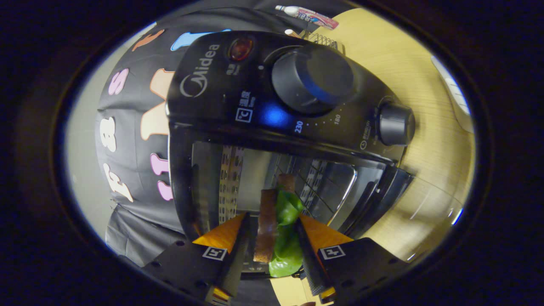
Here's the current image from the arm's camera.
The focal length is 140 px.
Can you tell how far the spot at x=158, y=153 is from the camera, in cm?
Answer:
That's 48.2 cm.
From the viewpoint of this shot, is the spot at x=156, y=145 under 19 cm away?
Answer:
no
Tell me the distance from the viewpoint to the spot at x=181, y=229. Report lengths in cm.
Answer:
65.9 cm, roughly.
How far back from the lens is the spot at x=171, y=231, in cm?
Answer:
Maybe 64.7 cm.
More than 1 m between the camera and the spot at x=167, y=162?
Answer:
no
